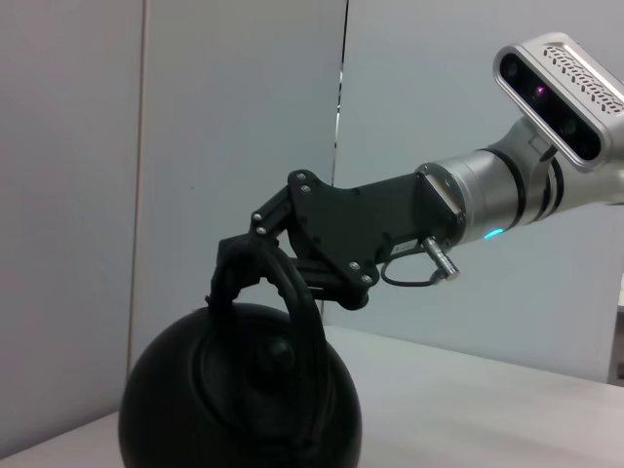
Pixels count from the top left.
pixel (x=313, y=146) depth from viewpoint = 83.2 cm
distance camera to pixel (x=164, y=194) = 57.4 cm
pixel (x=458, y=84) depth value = 79.8 cm
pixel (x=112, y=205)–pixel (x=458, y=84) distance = 49.7 cm
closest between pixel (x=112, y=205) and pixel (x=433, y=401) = Pixel (x=112, y=205)
